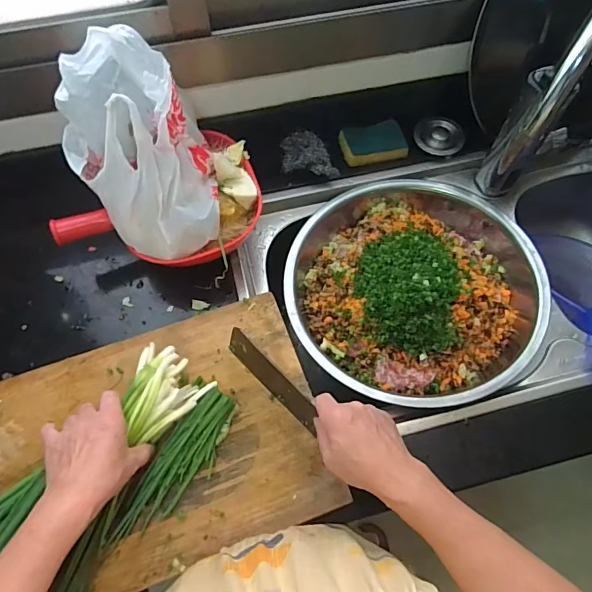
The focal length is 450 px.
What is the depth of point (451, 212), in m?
0.617
